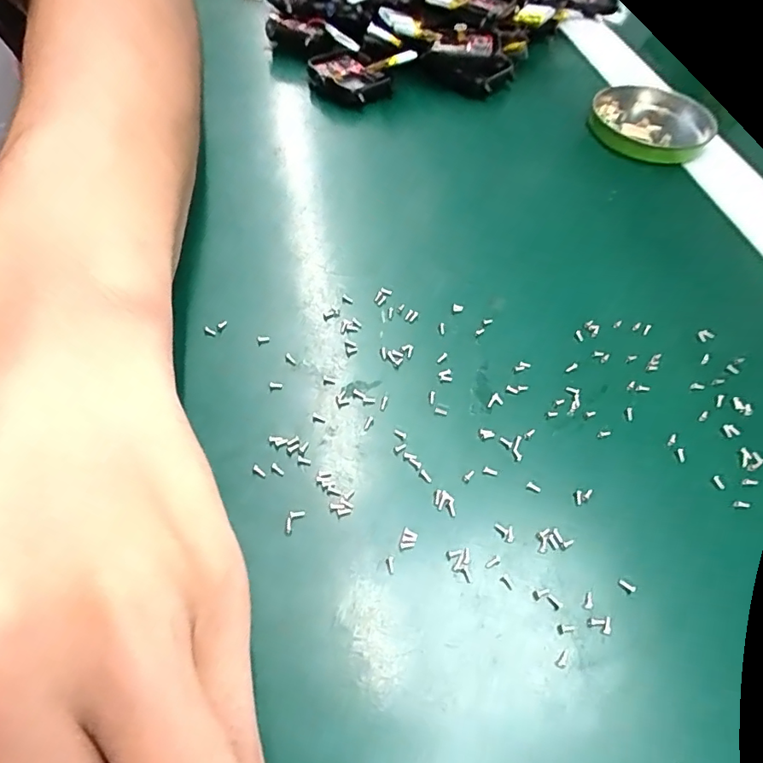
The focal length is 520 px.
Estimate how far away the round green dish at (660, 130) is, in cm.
29.6
